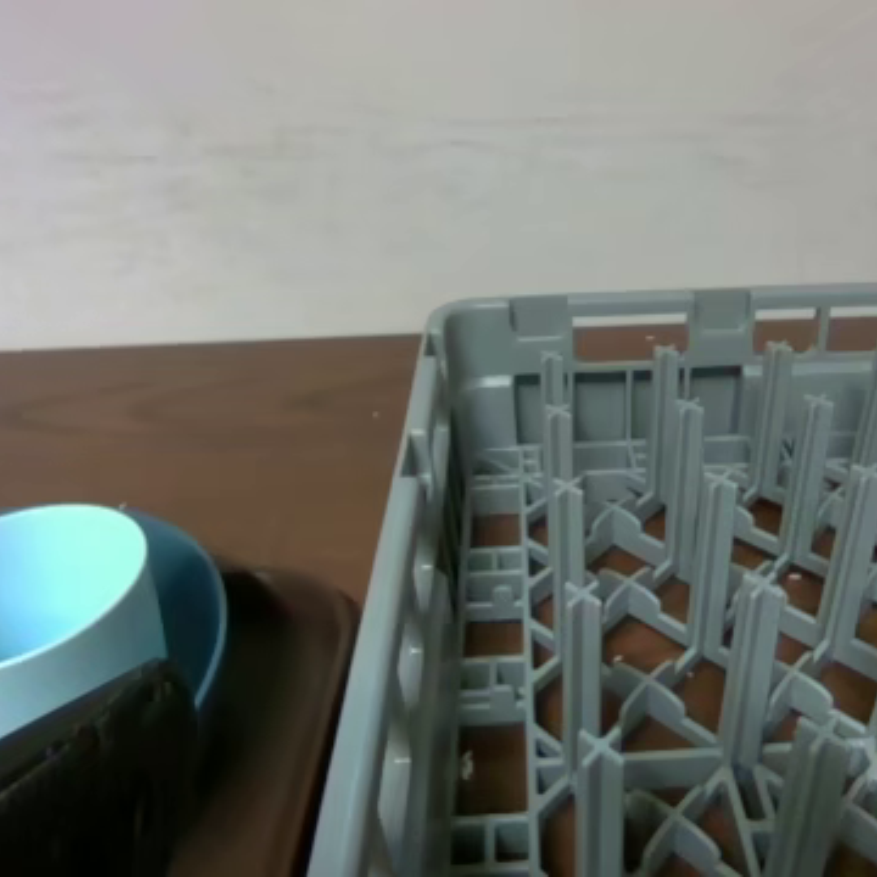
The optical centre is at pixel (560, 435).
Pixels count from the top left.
(1) How is the light blue cup positioned relative to the gripper's fingertips? Answer with x, y, z in centimetres, where the camera axes are x right, y down, z forward.
Solution: (-18.9, 2.9, 17.3)
